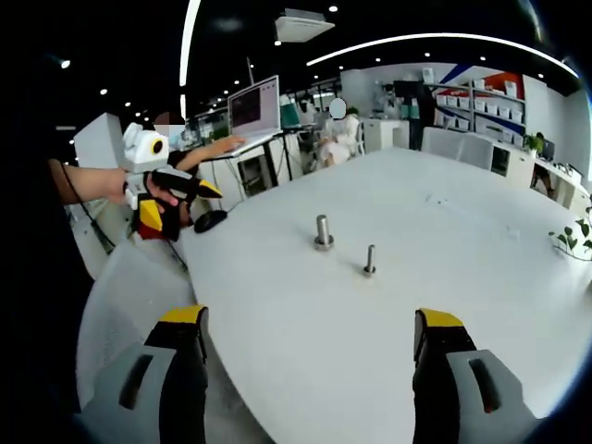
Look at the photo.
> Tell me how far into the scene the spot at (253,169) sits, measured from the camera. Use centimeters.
Around 269 centimeters.
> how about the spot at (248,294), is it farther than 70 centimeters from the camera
no
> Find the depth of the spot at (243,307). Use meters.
The spot at (243,307) sits about 0.27 meters away.
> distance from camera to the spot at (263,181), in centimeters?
The depth is 255 centimeters.
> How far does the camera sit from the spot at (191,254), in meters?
Its depth is about 0.40 meters.
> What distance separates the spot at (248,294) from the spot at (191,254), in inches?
I'd say 8 inches.
